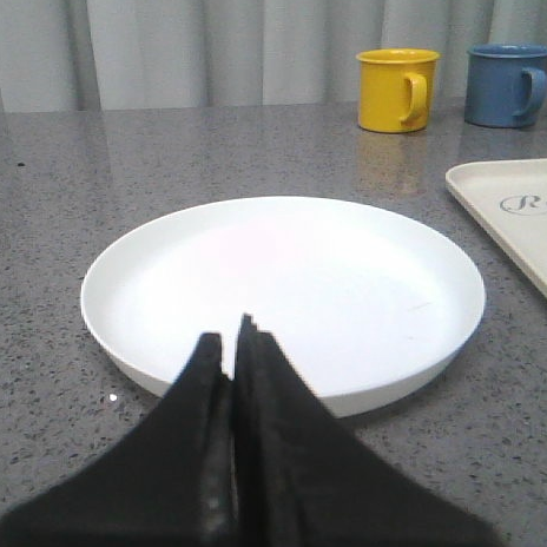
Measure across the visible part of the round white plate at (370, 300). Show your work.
Real span ~ 17.7 cm
Edge pixels: (85, 278), (477, 324)
Span in the image = sqrt((477 - 85)**2 + (324 - 278)**2) = 395 px
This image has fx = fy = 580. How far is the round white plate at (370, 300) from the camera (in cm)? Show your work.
Depth = focal length * real span / span in the image = 580 * 17.7 / 395 = 26.0 cm
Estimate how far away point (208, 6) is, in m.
0.673
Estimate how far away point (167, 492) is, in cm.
6.4
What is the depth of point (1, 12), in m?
0.656
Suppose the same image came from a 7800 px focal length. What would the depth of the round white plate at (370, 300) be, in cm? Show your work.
Depth = focal length * real span / span in the image = 7800 * 17.7 / 395 = 349.5 cm
